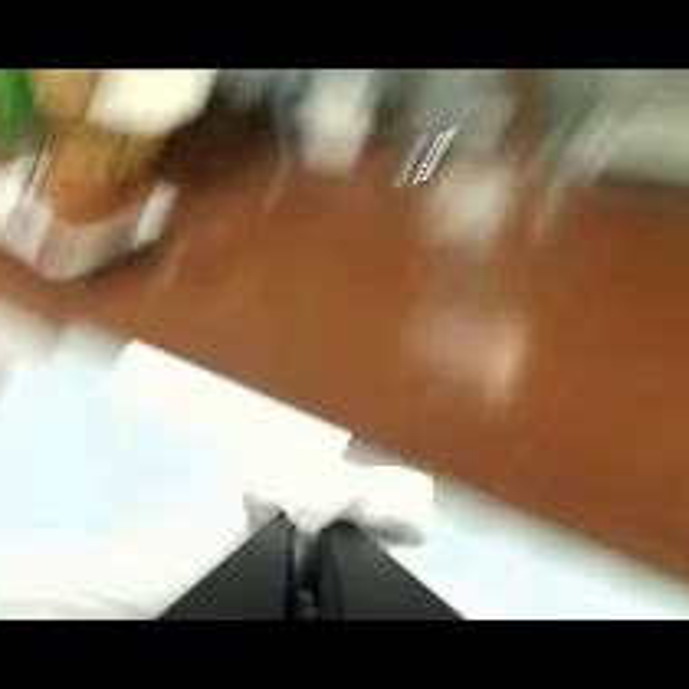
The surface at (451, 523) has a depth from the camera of 78 cm.
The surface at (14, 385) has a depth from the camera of 97 cm.
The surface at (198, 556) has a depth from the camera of 76 cm.
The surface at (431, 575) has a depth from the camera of 73 cm.
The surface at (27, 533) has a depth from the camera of 79 cm.
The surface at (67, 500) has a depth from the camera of 82 cm.
